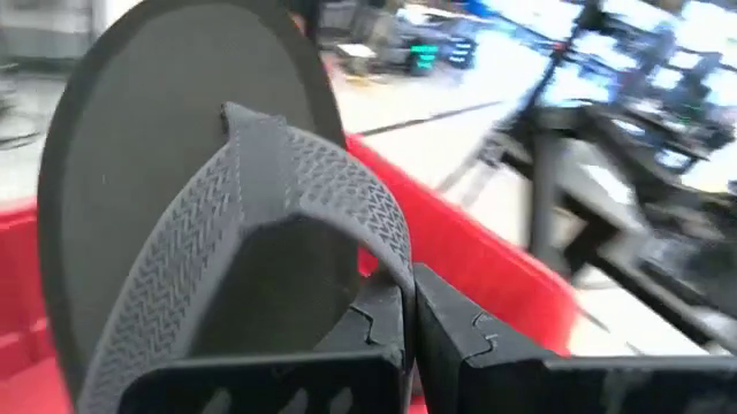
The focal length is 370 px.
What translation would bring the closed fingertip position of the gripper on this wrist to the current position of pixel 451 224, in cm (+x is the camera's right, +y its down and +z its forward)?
(10.6, 0.1, 43.0)

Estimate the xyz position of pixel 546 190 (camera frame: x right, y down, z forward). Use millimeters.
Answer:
(297, -35, 631)

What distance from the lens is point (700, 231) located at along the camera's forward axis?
33.3 cm

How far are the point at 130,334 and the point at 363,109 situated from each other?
3.51 m

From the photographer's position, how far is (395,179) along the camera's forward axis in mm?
572

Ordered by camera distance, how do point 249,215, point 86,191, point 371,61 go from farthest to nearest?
point 371,61 > point 86,191 > point 249,215

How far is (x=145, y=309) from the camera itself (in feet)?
0.29

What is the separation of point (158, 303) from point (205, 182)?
0.100 feet

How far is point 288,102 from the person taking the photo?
0.15 meters

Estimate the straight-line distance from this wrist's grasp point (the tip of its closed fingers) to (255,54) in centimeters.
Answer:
10.6

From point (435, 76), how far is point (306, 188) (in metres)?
5.51

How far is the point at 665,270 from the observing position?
92.8 cm

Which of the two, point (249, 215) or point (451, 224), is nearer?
point (249, 215)

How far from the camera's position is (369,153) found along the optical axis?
58.3 cm

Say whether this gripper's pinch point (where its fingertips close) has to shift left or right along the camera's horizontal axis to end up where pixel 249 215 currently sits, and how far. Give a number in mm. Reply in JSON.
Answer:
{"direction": "left", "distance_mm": 38}

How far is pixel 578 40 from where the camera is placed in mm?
929

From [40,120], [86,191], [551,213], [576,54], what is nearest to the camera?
[86,191]

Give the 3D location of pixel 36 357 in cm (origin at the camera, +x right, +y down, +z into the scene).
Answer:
(-34.1, 14.9, 37.6)

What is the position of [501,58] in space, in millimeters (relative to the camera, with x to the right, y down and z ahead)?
(1877, -2211, 5348)

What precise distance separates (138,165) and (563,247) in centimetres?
107.4

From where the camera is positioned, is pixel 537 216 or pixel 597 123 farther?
pixel 537 216

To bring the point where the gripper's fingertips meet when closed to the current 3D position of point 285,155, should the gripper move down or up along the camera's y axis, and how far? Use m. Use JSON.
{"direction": "up", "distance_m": 0.032}

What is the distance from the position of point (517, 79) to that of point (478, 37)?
2.734ft

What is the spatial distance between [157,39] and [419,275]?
13.1cm

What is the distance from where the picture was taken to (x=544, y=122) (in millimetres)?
609

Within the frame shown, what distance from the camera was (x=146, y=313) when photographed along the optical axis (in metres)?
0.09

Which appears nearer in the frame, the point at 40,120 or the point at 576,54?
the point at 576,54
